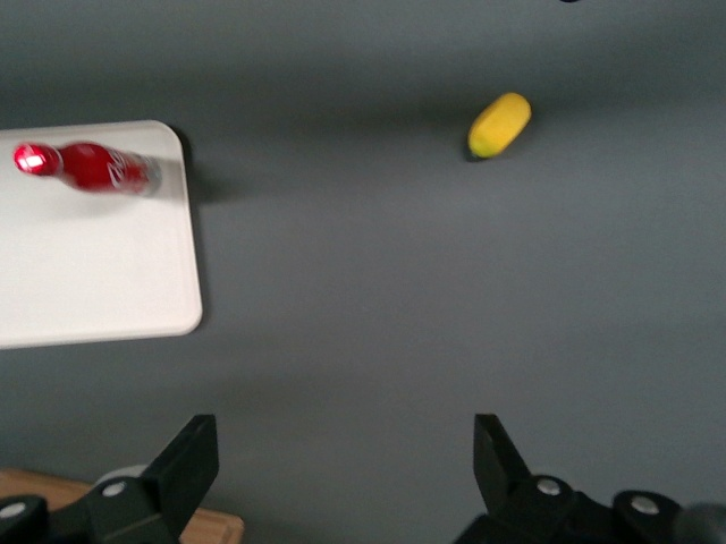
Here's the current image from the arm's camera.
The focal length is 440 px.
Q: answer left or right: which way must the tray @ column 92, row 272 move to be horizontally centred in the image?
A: right
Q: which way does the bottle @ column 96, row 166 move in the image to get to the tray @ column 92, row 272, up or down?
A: down
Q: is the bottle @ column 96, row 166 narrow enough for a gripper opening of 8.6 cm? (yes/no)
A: Yes.
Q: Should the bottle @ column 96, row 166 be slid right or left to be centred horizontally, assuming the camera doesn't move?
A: right
